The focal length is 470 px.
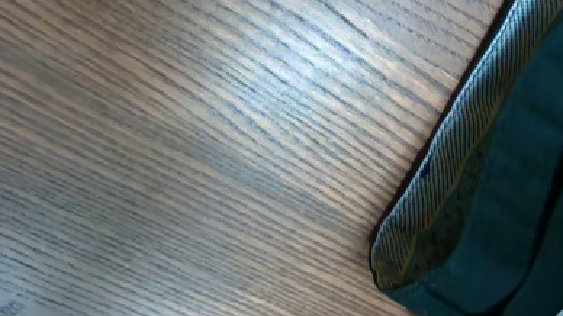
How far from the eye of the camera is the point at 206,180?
7.39 inches

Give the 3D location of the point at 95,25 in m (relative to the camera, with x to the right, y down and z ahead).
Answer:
(-0.066, -0.047, 0.168)

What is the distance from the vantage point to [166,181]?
7.26 inches

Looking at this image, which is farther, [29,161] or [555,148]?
[555,148]

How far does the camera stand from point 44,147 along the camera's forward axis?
172 millimetres

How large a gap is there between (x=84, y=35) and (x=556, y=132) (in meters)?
0.20

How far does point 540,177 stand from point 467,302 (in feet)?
0.22

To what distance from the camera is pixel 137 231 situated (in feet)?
0.61

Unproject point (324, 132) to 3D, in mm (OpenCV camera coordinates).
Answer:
(18, -10, 194)

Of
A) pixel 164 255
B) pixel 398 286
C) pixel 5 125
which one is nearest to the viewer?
pixel 5 125

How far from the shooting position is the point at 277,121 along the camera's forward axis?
189mm

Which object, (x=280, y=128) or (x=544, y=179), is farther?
(x=544, y=179)

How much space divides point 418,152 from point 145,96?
0.12 metres

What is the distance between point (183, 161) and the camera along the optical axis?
184mm

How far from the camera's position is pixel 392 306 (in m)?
0.22

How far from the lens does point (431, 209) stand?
0.692ft

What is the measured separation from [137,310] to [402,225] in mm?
120

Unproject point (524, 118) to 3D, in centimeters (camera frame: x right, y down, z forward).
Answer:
(10.8, -1.8, 21.0)

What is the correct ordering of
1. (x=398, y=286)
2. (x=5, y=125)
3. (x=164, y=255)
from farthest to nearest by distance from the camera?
(x=398, y=286) > (x=164, y=255) > (x=5, y=125)

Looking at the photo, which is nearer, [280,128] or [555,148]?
[280,128]

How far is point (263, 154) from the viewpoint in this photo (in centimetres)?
19.1

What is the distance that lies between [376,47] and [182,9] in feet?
0.25

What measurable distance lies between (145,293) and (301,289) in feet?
0.22
